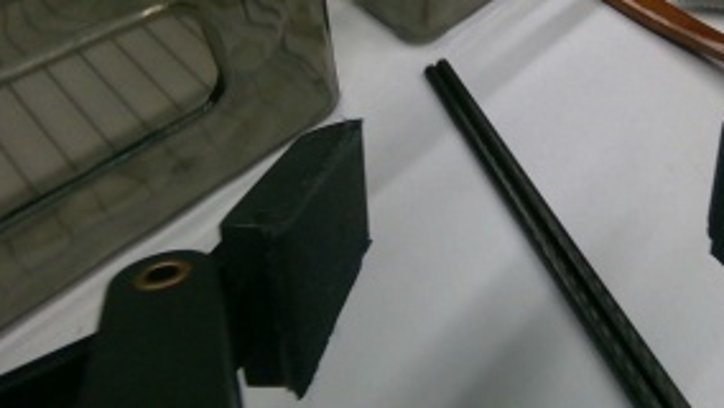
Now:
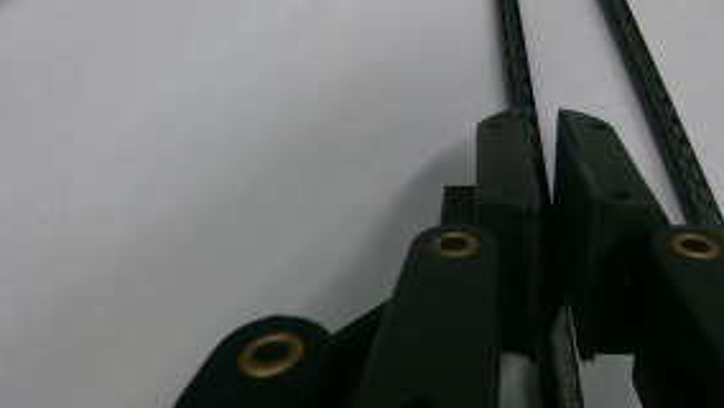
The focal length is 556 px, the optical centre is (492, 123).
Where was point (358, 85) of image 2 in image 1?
[544, 406]
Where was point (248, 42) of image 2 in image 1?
[436, 356]
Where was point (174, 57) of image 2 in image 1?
[369, 375]
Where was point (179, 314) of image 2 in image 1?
out of view
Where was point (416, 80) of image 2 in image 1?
[598, 399]
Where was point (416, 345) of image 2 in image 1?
on the gripper
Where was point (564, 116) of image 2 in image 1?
on the gripper
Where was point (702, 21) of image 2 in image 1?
out of view
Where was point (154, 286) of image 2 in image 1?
out of view
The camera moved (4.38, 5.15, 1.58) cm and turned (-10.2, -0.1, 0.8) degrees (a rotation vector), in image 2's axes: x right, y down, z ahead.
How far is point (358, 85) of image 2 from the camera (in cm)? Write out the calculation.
Match in image 1: (544, 406)
Lens distortion: small
Without the rotation = (544, 406) rotated by (10.2, 0.1, -0.8) degrees = (544, 290)
Disparity in y = 290 − 85 = 205 px
Pixels from centre = 290 − 123 = 167 px
Depth = (focal length × move down − pixels from centre × move ahead) / disparity = (556 × 5.15 − 167 × 1.58) / 205 = (2863.4 − 263.86) / 205 = 2599.54 / 205 = 12.7 cm
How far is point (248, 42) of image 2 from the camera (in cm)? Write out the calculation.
Match in image 1: (436, 356)
Lens distortion: small
Without the rotation = (436, 356) rotated by (10.2, 0.1, -0.8) degrees = (442, 247)
Disparity in y = 247 − 42 = 205 px
Pixels from centre = 247 − 123 = 124 px
Depth = (focal length × move down − pixels from centre × move ahead) / disparity = (556 × 5.15 − 124 × 1.58) / 205 = (2863.4 − 195.92) / 205 = 2667.48 / 205 = 13.0 cm
